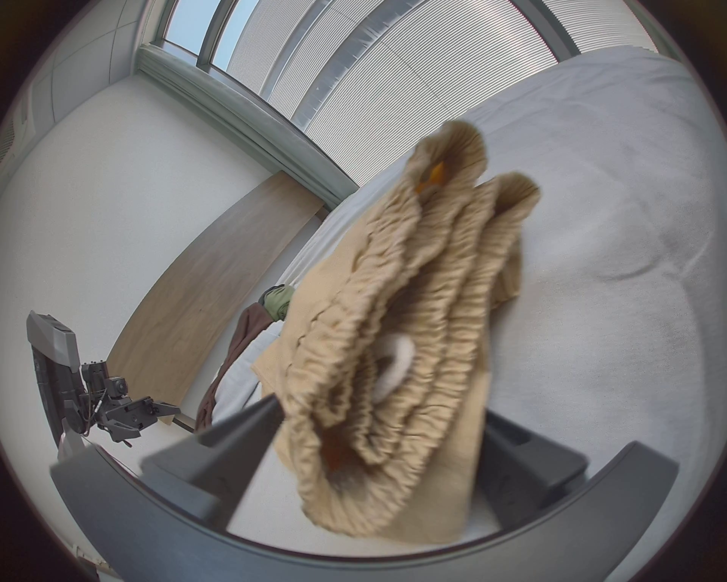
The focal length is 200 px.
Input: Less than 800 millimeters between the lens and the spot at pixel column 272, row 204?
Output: No.
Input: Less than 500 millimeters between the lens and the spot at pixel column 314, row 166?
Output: No.
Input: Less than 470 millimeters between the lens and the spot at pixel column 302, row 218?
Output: No.
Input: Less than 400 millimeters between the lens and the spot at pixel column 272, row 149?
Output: No.
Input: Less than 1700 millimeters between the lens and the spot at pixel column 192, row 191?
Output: Yes.
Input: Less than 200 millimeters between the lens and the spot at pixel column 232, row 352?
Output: No.
